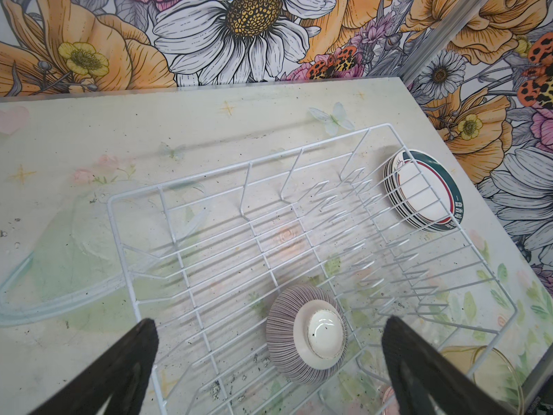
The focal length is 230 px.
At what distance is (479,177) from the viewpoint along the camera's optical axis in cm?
67.0

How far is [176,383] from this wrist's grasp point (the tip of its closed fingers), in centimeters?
26.3

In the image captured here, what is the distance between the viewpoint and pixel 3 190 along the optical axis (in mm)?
296

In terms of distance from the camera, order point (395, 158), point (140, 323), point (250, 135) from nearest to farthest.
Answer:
point (140, 323) → point (250, 135) → point (395, 158)

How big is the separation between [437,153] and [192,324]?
2.264ft

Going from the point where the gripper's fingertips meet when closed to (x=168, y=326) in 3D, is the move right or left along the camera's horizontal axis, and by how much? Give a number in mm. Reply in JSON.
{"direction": "left", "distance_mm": 136}

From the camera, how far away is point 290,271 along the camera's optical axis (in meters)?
0.379

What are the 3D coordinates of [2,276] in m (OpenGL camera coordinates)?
(-0.318, -0.075, -0.266)

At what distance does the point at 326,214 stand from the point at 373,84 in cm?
44.4

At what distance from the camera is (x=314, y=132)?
20.24 inches

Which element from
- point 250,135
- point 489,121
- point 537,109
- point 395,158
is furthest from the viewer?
point 489,121

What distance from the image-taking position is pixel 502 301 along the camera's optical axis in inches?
19.75

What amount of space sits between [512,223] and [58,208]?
38.50 inches

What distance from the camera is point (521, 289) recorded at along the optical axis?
533 millimetres

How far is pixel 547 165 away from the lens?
0.554 meters

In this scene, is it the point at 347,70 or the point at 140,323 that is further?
the point at 347,70

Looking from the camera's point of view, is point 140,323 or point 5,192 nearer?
point 140,323

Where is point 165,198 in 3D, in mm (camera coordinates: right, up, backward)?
(-173, 13, -359)

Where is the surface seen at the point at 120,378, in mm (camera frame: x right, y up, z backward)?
(-50, -51, -75)

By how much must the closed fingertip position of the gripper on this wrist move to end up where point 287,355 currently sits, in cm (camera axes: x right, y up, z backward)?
(1.5, -11.4, -18.4)

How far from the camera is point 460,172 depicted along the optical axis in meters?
0.629

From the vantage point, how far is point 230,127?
448mm

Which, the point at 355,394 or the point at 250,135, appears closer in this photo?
the point at 355,394

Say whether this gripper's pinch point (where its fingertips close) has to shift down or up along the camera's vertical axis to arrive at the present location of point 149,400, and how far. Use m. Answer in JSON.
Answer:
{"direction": "down", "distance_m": 0.158}

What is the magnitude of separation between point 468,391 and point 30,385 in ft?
1.243

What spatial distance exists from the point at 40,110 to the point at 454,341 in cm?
77.5

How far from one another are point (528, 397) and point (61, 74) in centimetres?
93.9
